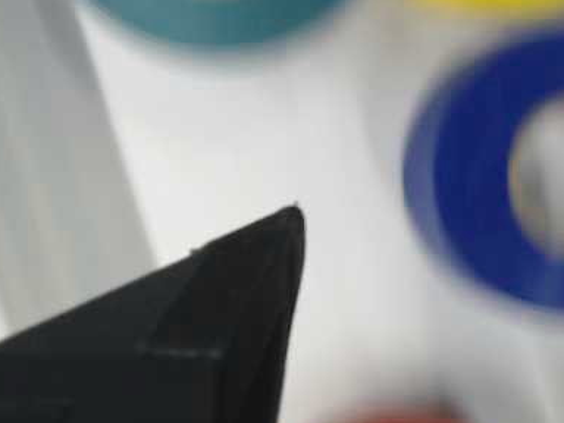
Pixel 325,334 — depth (meters)? A rough figure will do. Leave out the unit.
=> 0.23
Pixel 25,172 — depth (meters)? A rough figure will do. Leave out the unit.
=> 0.21
Pixel 75,82 — depth (meters)? A rough figure will do. Leave out the unit.
=> 0.22
Pixel 238,110 — depth (meters)? A rough figure will do. Leave out the unit.
=> 0.22
Pixel 163,65 — depth (meters)? A rough figure will do. Leave out the unit.
=> 0.22
Pixel 381,416 — depth (meters)? A rough figure will do. Leave out the unit.
=> 0.23
Could you work out the distance between pixel 547,53 and pixel 238,110 (meters)? A rough figure will do. Leave out the unit.
=> 0.07
I'd like the distance from the camera to pixel 547,53. (in meters) A rough figure will do. Leave out the unit.
=> 0.22
